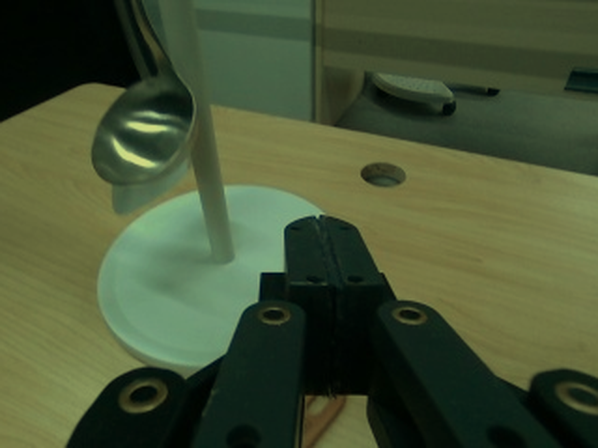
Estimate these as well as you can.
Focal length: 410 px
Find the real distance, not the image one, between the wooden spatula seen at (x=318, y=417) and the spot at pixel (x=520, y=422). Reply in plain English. Approximately 8 inches.
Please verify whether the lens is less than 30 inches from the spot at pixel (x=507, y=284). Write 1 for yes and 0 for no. 1
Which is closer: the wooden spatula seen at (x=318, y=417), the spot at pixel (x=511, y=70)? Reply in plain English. The wooden spatula seen at (x=318, y=417) is nearer.
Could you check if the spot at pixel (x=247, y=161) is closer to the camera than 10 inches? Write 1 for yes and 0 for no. 0
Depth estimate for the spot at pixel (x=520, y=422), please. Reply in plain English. Looks like 2 inches.
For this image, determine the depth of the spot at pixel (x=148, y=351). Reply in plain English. Somewhere near 11 inches.
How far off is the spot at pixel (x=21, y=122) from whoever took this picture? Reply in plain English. Looks like 23 inches.
